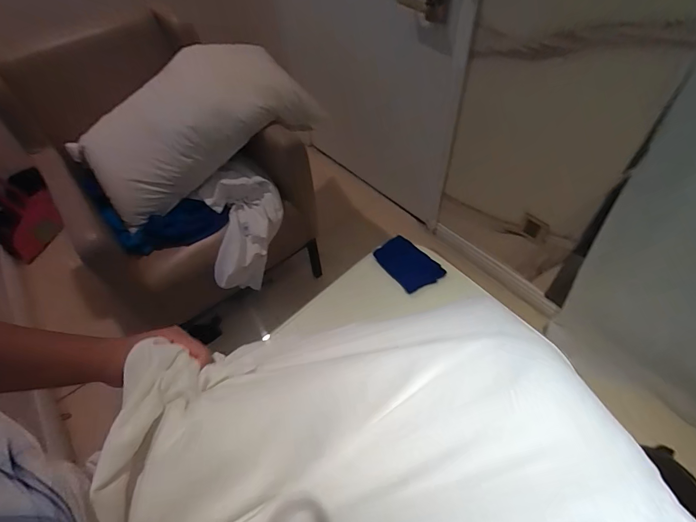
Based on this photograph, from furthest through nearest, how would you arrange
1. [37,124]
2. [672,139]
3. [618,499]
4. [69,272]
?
[69,272]
[37,124]
[672,139]
[618,499]

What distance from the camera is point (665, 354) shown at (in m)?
1.01

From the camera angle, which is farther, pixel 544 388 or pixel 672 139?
pixel 672 139

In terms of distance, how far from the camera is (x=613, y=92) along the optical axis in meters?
1.02

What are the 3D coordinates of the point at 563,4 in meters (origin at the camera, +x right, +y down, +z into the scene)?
(0.646, -0.770, 1.089)

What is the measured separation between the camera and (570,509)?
362 mm

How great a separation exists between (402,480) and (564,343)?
1.15 metres

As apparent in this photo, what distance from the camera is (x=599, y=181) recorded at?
1.19 m

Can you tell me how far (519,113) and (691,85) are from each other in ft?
1.61

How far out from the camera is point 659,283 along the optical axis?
0.96 meters

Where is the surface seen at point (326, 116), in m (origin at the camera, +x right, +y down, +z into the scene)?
(-0.069, -0.455, 1.147)

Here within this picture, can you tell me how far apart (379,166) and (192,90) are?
0.82 metres

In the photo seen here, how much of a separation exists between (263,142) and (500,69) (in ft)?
2.48

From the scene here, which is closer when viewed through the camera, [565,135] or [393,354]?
[393,354]

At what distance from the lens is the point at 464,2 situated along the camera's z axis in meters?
1.02

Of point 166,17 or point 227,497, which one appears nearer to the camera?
point 227,497

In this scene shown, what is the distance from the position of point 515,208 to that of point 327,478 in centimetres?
132.0

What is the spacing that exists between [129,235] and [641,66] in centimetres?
147.5

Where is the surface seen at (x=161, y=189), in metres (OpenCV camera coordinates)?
(-0.548, -0.209, 1.066)

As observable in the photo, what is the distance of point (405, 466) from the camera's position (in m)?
0.33

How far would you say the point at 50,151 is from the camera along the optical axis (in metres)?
1.08

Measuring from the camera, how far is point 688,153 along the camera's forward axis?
0.81 metres

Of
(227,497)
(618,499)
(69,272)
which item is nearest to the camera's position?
(227,497)
